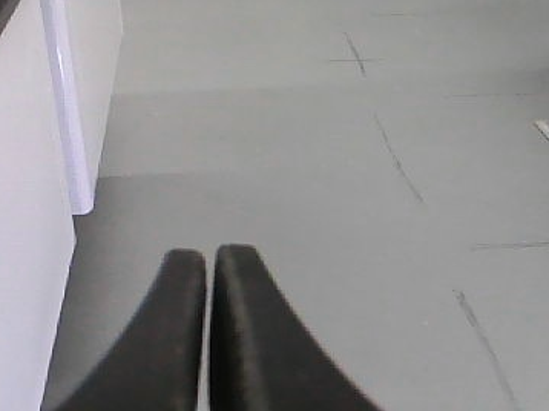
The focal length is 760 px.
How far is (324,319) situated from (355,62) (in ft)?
3.976

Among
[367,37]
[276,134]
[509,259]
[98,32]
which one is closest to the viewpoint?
[98,32]

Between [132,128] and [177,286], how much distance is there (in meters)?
2.044

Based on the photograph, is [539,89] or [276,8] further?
[276,8]

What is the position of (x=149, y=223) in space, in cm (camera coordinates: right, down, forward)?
(-28.5, 4.1, 173.2)

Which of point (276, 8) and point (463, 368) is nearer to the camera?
point (463, 368)

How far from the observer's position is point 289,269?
1.606m

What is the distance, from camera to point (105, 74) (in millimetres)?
1424

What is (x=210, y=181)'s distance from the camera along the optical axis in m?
1.872

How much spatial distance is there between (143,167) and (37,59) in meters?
1.044

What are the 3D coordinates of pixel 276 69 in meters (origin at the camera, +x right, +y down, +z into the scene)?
(0.010, -0.435, 2.416)

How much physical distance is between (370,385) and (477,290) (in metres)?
0.335

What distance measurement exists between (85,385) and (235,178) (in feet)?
5.928

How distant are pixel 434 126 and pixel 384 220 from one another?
47.9cm

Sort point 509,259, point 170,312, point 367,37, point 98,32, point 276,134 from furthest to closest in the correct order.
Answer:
1. point 367,37
2. point 276,134
3. point 509,259
4. point 98,32
5. point 170,312

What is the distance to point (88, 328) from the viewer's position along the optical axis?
1463mm

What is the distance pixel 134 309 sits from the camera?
1508 mm

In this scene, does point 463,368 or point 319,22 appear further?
point 319,22

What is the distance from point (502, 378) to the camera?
137.8 cm

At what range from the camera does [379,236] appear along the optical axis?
1.698 metres

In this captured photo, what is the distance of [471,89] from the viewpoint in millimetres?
2293

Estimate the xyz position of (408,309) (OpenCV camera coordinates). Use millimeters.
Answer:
(253, 194, 1514)

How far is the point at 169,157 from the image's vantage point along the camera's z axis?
1.971m
